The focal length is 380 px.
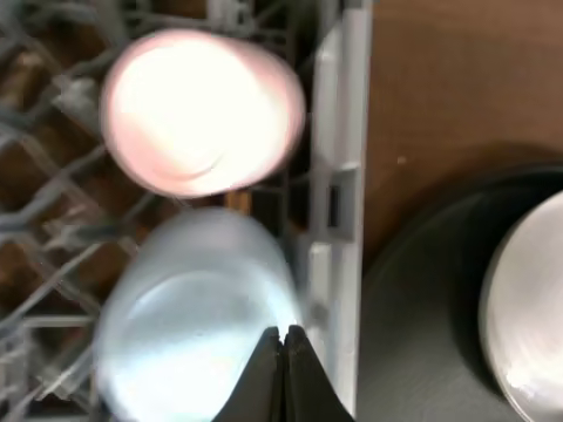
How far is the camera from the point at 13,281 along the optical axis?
214 millimetres

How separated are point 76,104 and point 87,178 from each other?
3.33 inches

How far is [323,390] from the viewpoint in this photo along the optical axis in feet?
0.206

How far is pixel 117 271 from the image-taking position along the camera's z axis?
22.6 centimetres

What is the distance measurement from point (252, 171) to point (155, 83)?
4.6 centimetres

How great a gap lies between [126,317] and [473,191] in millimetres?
245

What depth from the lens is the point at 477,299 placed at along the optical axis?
0.273 m

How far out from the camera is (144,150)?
13.4 cm

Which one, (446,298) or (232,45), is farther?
(446,298)

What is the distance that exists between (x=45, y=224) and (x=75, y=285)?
3.9 centimetres

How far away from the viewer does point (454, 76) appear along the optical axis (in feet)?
0.904

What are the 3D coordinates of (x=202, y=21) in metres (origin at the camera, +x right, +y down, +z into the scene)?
(-0.047, -0.113, 0.227)

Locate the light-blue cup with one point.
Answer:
(192, 317)

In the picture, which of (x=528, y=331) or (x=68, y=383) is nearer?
(x=68, y=383)

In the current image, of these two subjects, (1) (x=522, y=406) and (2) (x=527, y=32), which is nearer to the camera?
(1) (x=522, y=406)

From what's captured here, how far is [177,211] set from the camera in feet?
0.759

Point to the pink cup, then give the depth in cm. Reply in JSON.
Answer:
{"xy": [202, 111], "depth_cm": 13.0}

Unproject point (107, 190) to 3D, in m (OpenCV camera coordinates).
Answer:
(-0.102, -0.012, 0.225)

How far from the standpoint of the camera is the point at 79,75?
0.718ft
